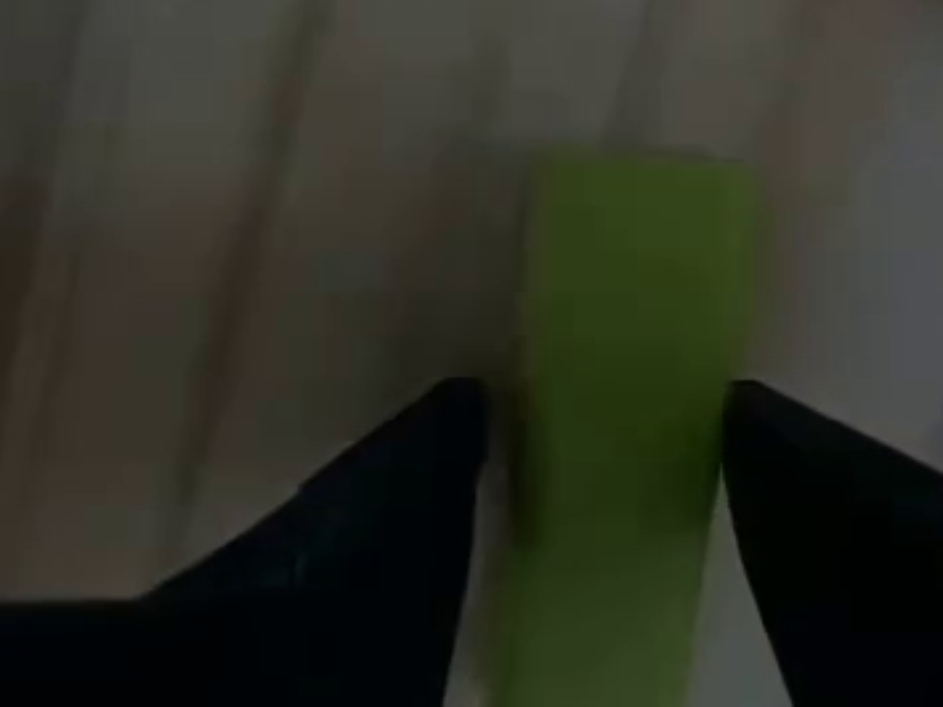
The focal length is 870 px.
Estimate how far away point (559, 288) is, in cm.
9.2
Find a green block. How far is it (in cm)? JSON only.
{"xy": [636, 301], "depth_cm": 9.3}
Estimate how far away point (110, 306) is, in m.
0.090
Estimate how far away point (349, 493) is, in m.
0.072
